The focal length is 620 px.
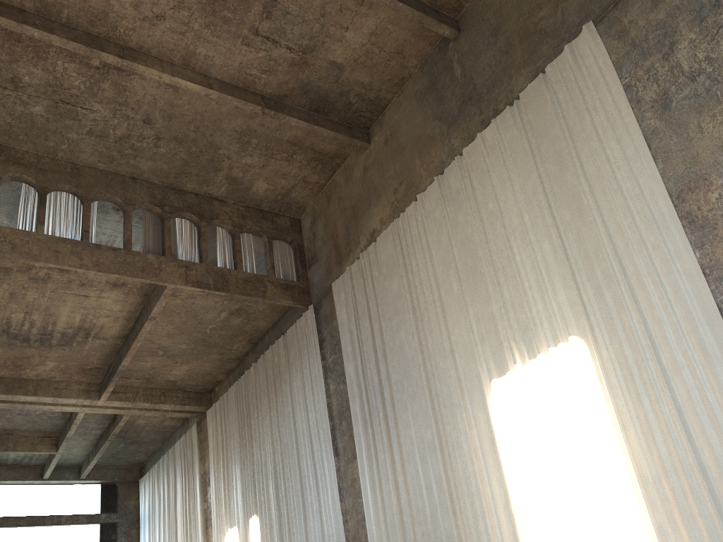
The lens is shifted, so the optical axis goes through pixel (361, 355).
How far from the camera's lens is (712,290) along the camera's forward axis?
7.30m

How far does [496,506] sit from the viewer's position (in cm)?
952

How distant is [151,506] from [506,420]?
19938mm

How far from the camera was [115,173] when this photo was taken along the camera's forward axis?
14.3 meters

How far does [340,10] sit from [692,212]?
7.48 meters

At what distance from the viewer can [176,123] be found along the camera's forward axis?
43.6 ft

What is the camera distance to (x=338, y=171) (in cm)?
1538

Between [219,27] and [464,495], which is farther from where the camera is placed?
[219,27]

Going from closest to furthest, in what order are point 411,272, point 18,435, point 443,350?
point 443,350 → point 411,272 → point 18,435

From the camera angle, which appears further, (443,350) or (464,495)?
(443,350)

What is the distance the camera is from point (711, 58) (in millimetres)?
7614

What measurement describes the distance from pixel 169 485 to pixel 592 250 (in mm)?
19649

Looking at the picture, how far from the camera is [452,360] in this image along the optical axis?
10737mm

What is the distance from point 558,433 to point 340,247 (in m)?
7.87

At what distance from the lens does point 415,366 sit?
11.7m

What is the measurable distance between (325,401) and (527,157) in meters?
7.14

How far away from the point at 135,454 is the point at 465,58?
21194 millimetres

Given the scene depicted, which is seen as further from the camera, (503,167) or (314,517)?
(314,517)

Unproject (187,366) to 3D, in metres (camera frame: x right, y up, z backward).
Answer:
(-5.40, -0.36, -19.24)

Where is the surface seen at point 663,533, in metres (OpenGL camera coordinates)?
(3.56, -2.10, -7.32)

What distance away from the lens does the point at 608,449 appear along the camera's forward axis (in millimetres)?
8006

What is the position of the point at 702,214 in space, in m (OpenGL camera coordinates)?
(4.13, 1.70, -7.50)

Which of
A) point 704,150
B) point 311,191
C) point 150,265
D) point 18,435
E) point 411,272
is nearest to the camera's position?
point 704,150
